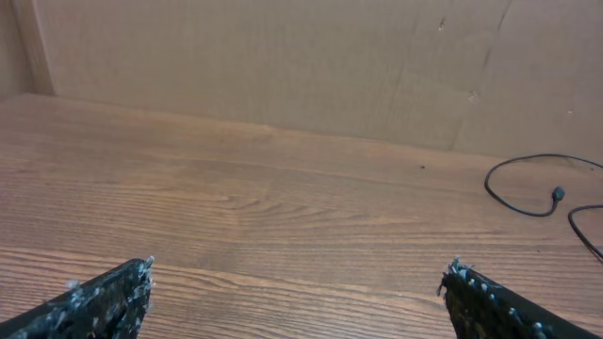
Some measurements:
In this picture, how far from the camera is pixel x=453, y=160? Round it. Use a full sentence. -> Pixel x=453, y=160 has a depth from the camera of 59 centimeters.
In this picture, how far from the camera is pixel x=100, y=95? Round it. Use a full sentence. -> Pixel x=100, y=95 has a depth from the camera of 61 centimeters.
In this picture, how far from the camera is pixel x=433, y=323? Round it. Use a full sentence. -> Pixel x=433, y=323 has a depth from the camera of 28 centimeters.
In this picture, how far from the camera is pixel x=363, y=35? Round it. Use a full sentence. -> Pixel x=363, y=35 has a depth from the camera of 54 centimeters.
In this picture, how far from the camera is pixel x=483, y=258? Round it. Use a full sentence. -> Pixel x=483, y=258 has a depth from the camera of 36 centimeters.
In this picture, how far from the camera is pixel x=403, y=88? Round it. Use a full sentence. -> Pixel x=403, y=88 has a depth from the camera of 58 centimeters.
